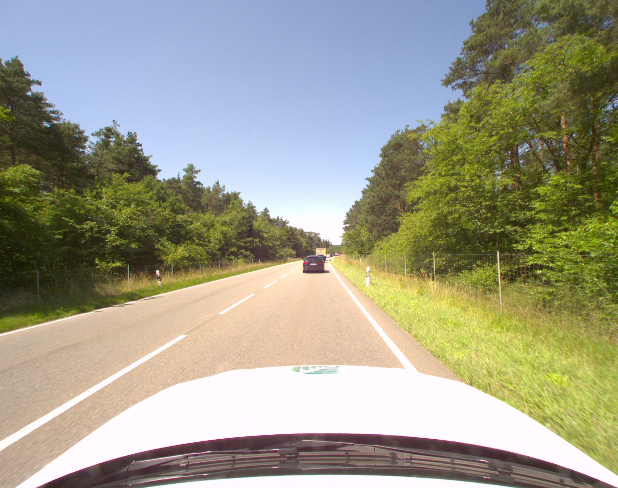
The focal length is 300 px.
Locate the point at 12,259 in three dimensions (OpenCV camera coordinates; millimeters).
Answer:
(-13459, 722, 13563)

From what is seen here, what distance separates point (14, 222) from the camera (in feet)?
47.2

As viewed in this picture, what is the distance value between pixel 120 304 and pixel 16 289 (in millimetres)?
8223

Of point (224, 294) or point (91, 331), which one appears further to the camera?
point (224, 294)

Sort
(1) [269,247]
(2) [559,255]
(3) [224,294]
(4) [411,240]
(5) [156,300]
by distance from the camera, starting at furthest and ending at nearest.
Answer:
(1) [269,247]
(4) [411,240]
(3) [224,294]
(5) [156,300]
(2) [559,255]

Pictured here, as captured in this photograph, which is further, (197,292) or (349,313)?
(197,292)

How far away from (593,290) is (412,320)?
5141 mm

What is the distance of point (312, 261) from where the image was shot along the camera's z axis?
926 inches

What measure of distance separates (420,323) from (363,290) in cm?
576

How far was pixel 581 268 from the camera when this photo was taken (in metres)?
7.56

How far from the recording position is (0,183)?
41.2ft

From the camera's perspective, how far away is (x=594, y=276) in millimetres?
8535

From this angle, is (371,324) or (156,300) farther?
(156,300)

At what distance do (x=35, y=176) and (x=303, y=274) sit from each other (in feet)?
53.1

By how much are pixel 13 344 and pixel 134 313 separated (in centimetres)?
284

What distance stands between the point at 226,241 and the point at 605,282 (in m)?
48.3

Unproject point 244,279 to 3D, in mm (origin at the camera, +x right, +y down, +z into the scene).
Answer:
(-4133, 2283, 18910)

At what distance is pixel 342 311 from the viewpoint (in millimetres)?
7875

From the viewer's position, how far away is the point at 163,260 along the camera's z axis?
30357 millimetres

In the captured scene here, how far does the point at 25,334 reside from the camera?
6080 millimetres

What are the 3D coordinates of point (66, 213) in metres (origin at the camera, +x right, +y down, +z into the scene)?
(-17.72, -2.15, 21.96)

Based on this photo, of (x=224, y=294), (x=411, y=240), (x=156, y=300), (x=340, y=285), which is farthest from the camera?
(x=411, y=240)

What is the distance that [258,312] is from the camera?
7847 mm
